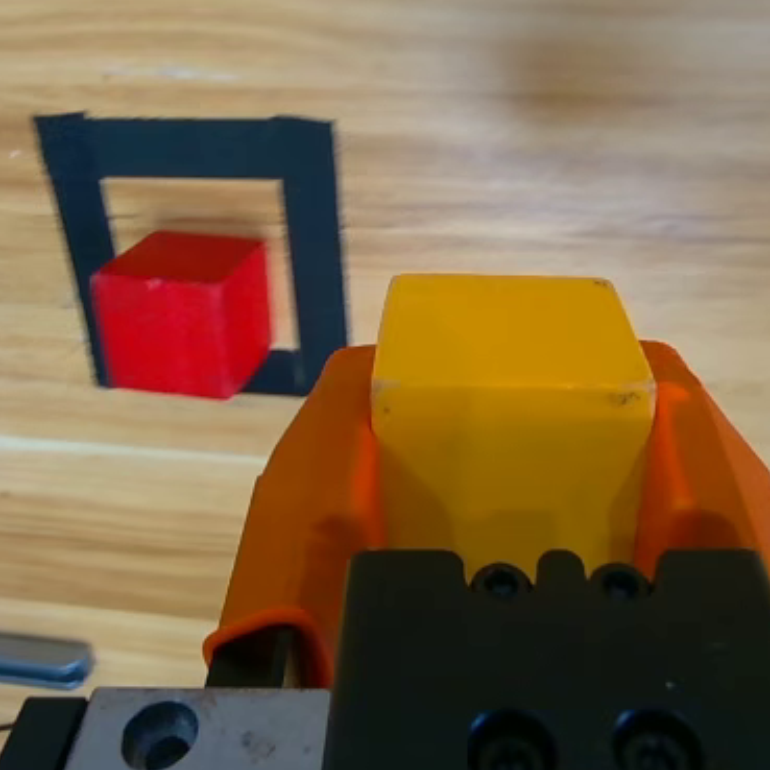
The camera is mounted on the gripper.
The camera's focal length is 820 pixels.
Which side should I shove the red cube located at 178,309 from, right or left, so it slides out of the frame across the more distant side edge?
left
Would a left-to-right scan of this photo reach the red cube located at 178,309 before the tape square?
yes
